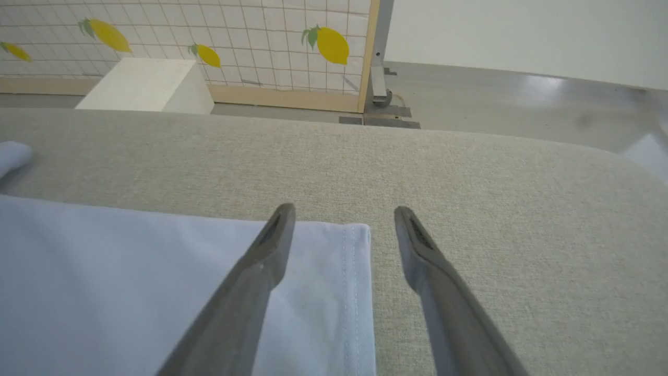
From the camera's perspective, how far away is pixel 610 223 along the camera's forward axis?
0.206m

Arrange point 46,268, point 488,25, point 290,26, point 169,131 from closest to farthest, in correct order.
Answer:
point 46,268, point 169,131, point 290,26, point 488,25

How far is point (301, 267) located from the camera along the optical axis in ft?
0.550

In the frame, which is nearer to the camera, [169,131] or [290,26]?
[169,131]

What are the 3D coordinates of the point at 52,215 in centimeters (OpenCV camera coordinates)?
(-20.8, 2.1, 18.0)

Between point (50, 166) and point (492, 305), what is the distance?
0.357 m

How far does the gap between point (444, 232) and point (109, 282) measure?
0.225 metres

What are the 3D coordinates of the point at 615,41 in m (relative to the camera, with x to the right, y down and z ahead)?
(0.854, -0.444, 0.735)

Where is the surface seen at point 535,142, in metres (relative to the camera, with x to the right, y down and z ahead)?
(0.220, -0.048, 0.280)

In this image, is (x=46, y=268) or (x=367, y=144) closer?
(x=46, y=268)

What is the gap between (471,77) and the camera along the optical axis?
0.880m

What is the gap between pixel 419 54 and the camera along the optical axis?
82.7 cm

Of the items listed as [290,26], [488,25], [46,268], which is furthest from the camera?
[488,25]

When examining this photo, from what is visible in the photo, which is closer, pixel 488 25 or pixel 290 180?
pixel 290 180

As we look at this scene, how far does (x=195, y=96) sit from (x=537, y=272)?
0.825 meters

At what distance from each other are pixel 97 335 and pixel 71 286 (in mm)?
39

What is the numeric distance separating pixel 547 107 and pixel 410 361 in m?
1.068

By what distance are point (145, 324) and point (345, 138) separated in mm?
208

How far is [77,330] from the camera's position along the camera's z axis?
0.454 ft

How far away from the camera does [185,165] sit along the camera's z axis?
21.7 centimetres

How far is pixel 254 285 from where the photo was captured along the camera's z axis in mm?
73

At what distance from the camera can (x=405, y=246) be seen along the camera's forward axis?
91 mm

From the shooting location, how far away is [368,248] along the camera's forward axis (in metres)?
0.178
